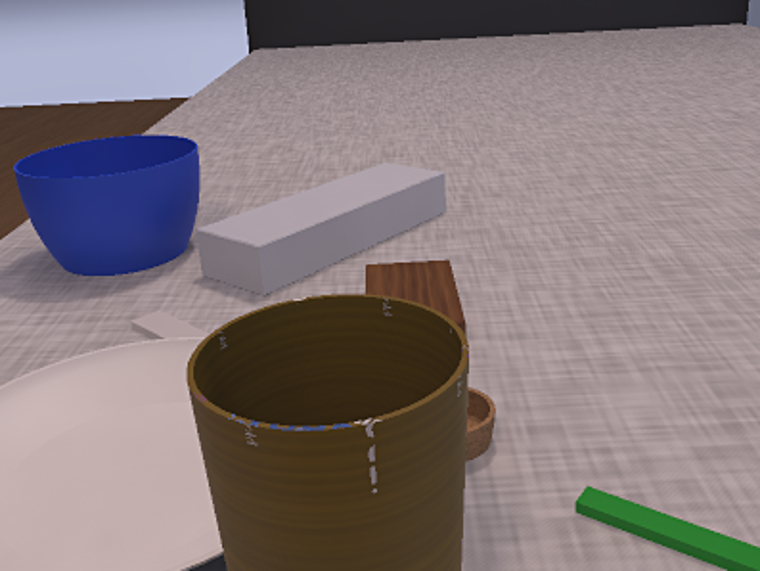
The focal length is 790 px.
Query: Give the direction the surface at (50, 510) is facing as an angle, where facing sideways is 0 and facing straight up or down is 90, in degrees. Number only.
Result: 90
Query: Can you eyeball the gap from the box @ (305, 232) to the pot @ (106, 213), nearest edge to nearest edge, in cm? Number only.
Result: 2.4
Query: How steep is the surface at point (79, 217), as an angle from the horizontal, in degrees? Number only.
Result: 82
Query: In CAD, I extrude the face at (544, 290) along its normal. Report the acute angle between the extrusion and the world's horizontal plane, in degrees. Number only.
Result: 90
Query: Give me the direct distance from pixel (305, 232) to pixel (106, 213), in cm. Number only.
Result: 10.7
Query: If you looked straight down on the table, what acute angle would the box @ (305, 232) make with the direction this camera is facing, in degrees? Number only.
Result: 42
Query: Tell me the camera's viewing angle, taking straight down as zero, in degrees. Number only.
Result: 67
